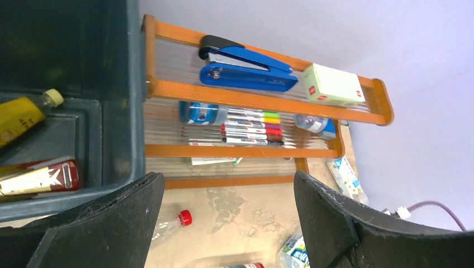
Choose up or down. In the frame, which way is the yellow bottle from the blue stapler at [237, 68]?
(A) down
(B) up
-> (A)
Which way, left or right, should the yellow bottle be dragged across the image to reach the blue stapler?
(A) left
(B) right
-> (B)
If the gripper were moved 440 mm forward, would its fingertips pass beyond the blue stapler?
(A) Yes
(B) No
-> (A)
